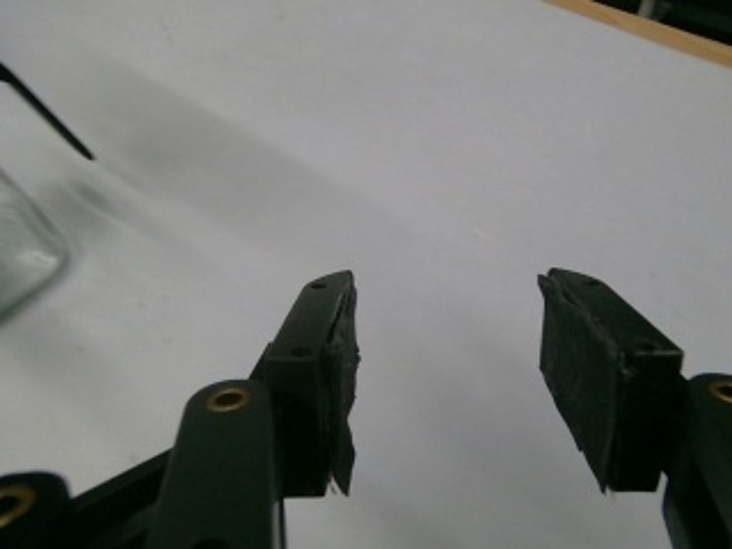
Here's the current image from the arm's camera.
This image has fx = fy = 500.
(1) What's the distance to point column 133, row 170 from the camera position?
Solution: Point column 133, row 170 sits 26.0 cm from the camera.
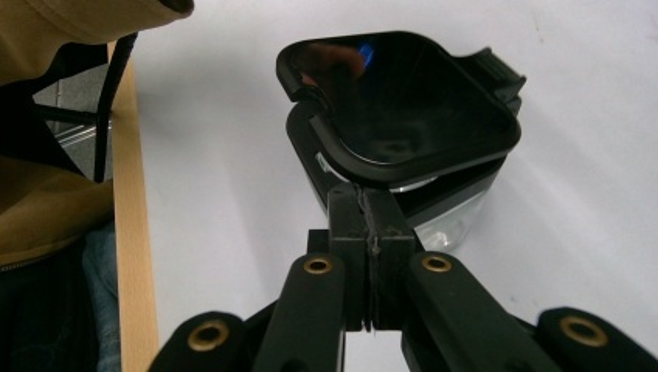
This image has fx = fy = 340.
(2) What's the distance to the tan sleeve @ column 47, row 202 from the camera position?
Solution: The tan sleeve @ column 47, row 202 sits 30.3 cm from the camera.
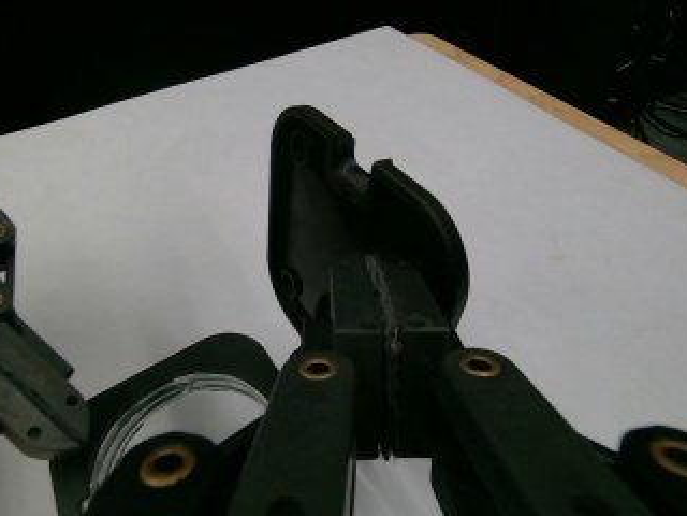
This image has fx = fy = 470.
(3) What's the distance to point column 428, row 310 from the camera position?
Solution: Point column 428, row 310 sits 8.0 cm from the camera.
